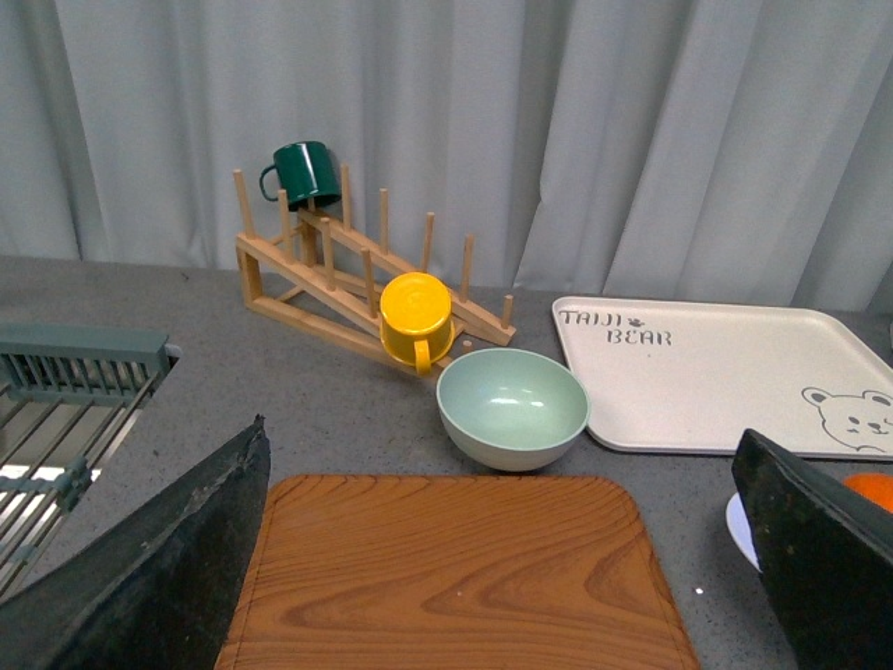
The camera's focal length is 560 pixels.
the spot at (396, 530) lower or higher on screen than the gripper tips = lower
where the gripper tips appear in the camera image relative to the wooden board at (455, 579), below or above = above
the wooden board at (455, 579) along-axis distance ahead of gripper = 7.0 in
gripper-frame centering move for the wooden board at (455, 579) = left 0.1 in and down 10.8 in
